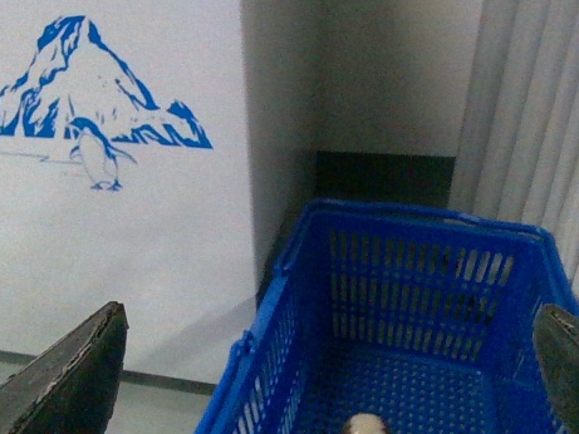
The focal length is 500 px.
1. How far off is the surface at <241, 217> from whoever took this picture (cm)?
Looks like 52.1 centimetres.
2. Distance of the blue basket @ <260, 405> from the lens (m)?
It's roughly 0.512 metres from the lens.
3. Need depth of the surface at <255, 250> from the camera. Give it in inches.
Around 21.6 inches.
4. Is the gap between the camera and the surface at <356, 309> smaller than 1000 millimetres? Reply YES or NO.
YES.
